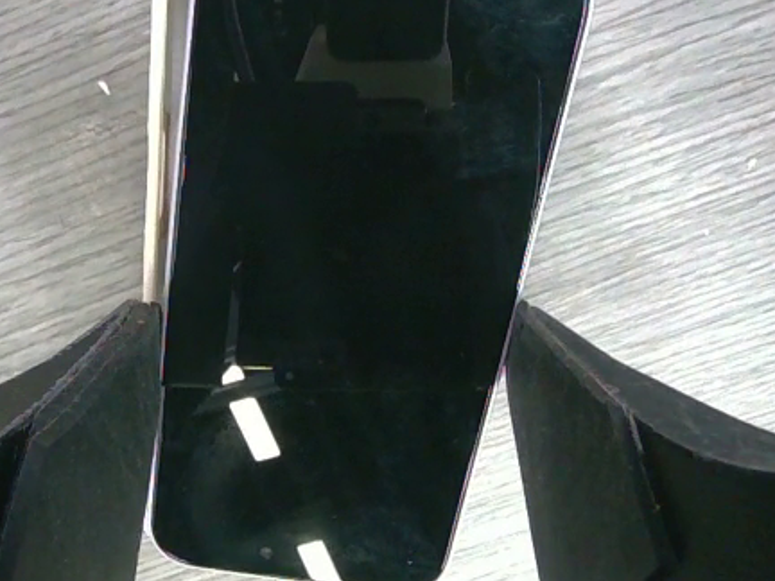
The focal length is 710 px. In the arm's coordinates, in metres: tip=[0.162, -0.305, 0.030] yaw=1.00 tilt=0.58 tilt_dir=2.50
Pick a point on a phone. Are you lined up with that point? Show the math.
Phone: pixel (381, 67)
Where the gripper would land: (337, 326)
Offset right in the image ≈ 0.008 m
Offset up in the image ≈ 0.054 m
Image right, in the arm's axes = (cos(yaw), sin(yaw)) = (cos(1.00), sin(1.00)) = (0.540, 0.841)
Image up, in the arm's axes = (-sin(yaw), cos(yaw)) = (-0.841, 0.540)
Move = offset right * image right + offset up * image up = 0.008 * (0.540, 0.841) + 0.054 * (-0.841, 0.540) = (-0.041, 0.036) m
Target = tip + move = (0.162, -0.305) + (-0.041, 0.036) = (0.121, -0.269) m
Distance to move = sqrt((-0.041)^2 + 0.036^2) = 0.055 m
Lined up (within 0.02 m)? 0.055 >= 0.02, so no
